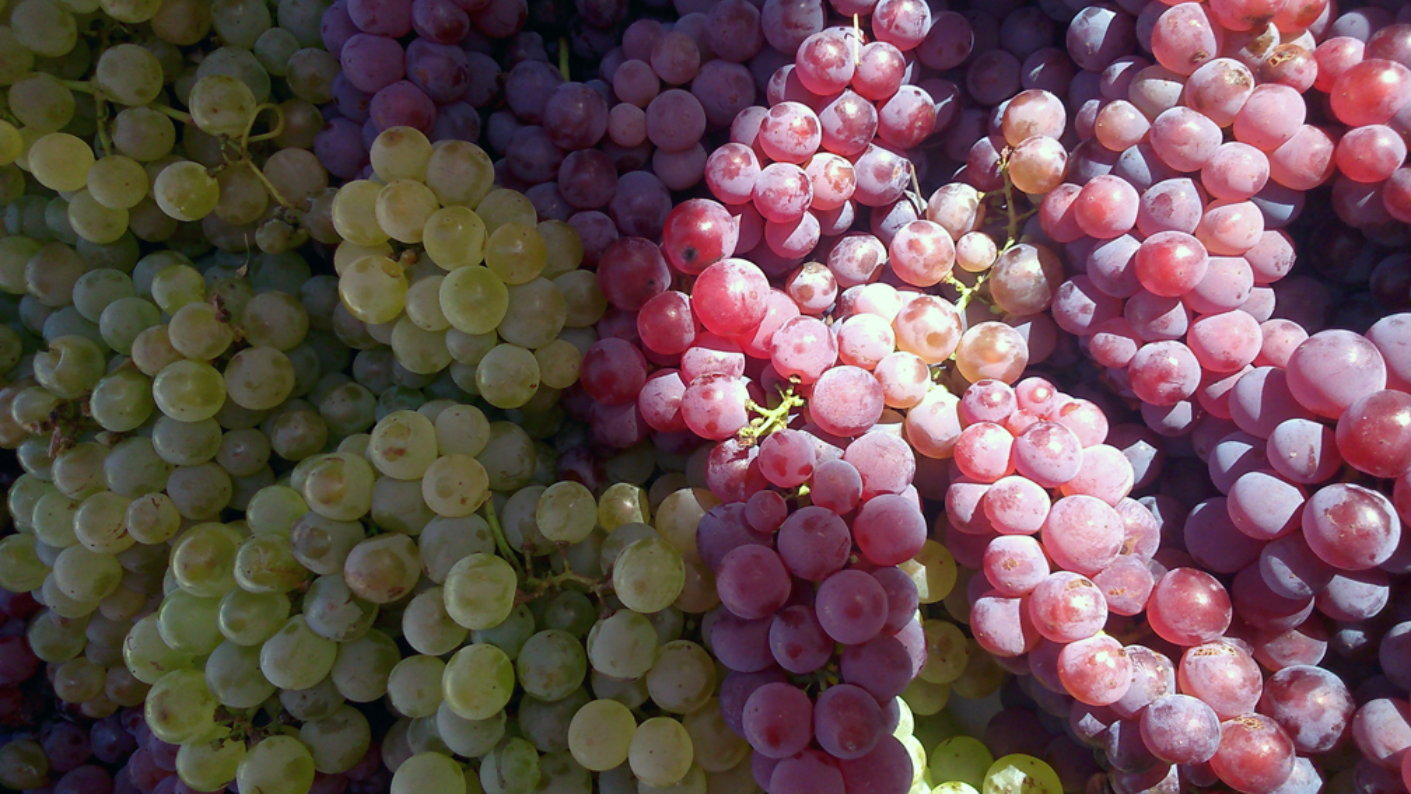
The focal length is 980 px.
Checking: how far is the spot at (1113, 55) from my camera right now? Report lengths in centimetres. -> 27.1 centimetres
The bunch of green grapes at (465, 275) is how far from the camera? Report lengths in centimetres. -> 26.4 centimetres
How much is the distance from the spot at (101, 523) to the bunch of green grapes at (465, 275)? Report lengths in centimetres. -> 12.5 centimetres
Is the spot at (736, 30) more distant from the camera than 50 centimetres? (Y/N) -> N
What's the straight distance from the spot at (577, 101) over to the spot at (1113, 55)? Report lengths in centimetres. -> 15.0 centimetres
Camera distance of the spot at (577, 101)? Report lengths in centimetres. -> 27.8 centimetres
